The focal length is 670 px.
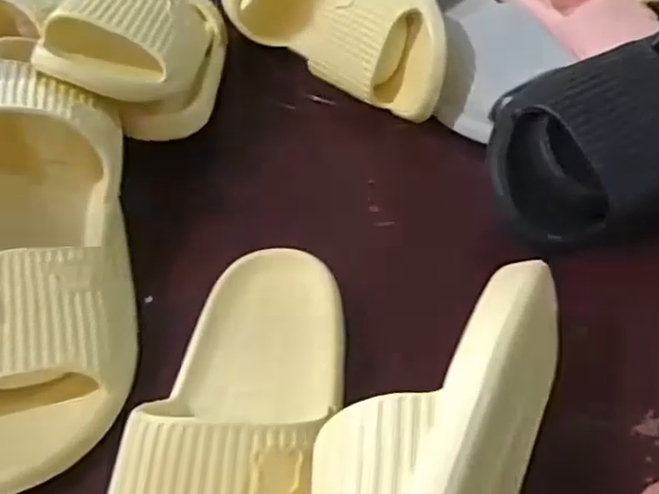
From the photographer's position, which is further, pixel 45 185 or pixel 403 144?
pixel 403 144

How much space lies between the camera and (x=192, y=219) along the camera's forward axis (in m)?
0.490

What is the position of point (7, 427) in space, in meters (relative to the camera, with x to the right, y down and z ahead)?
(-0.162, 0.090, 0.350)

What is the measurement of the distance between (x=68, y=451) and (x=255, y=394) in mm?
98

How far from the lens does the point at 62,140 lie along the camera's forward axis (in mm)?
443

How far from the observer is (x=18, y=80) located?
0.416 metres

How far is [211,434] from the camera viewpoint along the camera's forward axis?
29.6 cm

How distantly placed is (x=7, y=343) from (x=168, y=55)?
0.215 m

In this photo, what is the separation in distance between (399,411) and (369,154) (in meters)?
0.309

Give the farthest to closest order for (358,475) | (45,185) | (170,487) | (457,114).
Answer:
(457,114) → (45,185) → (170,487) → (358,475)

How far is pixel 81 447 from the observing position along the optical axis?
1.191 ft

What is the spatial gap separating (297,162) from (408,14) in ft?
0.486

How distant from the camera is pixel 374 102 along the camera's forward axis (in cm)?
53.3

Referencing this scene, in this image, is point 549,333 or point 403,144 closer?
point 549,333

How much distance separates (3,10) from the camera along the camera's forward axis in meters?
0.524

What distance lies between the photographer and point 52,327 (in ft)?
1.217

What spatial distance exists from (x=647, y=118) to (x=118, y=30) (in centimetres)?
36.5

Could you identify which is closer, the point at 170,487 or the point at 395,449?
the point at 395,449

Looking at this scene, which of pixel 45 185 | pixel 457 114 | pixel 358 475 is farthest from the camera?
pixel 457 114

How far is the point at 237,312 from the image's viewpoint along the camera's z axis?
15.53 inches

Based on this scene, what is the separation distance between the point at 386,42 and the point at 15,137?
0.893ft

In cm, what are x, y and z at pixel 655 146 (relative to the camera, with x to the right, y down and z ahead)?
(22.6, -7.0, 45.4)

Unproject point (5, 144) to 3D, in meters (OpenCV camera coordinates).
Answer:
(-0.198, -0.064, 0.409)
